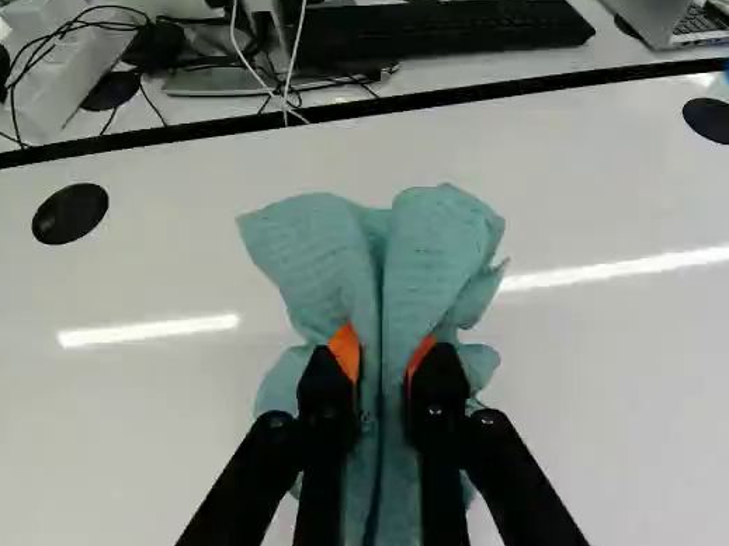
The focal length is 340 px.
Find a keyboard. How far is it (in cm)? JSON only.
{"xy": [351, 32], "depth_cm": 47.0}
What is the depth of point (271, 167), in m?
0.415
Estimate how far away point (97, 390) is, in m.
0.299
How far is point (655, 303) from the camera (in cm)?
32.3
